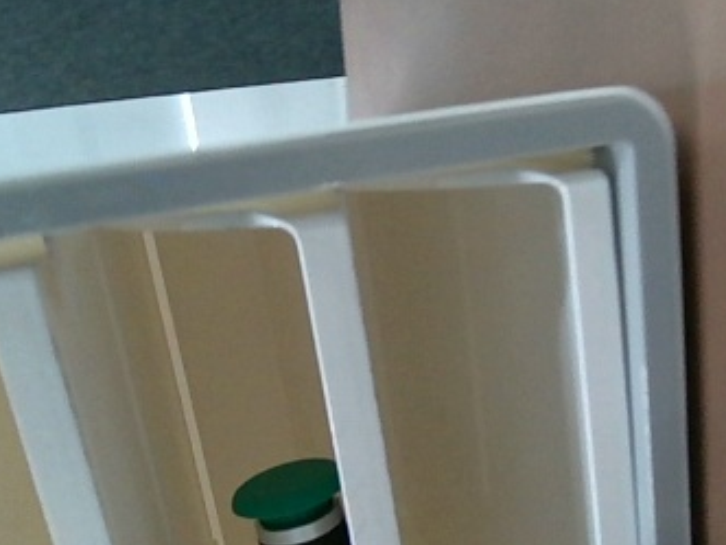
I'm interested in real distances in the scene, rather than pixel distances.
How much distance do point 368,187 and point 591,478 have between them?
0.332 feet

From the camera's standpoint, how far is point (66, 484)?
0.191 metres

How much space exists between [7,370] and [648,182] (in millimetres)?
151

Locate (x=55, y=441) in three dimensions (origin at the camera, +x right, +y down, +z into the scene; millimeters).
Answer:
(-67, 37, 190)

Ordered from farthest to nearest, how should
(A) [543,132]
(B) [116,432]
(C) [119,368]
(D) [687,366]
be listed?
(C) [119,368]
(B) [116,432]
(D) [687,366]
(A) [543,132]

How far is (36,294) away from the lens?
187mm

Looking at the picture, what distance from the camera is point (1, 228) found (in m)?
0.174

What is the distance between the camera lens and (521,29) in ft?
0.987

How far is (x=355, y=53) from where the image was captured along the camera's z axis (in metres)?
0.609

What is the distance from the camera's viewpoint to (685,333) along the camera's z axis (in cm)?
21.8

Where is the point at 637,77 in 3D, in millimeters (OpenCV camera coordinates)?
(74, -52, 225)

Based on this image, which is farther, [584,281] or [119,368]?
[119,368]

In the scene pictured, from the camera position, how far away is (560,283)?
21.9 centimetres

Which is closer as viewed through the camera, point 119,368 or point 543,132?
point 543,132

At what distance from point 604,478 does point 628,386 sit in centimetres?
2.6

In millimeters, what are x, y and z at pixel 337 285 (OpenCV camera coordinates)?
(-5, 3, 198)

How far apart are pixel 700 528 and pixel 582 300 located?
0.076 m

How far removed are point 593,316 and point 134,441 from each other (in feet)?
0.485

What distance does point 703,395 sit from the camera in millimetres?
213

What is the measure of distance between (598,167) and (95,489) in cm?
14.0

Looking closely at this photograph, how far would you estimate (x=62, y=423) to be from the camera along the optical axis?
0.190m

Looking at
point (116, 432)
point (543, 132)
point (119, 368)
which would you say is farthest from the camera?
point (119, 368)

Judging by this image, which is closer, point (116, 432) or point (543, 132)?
point (543, 132)
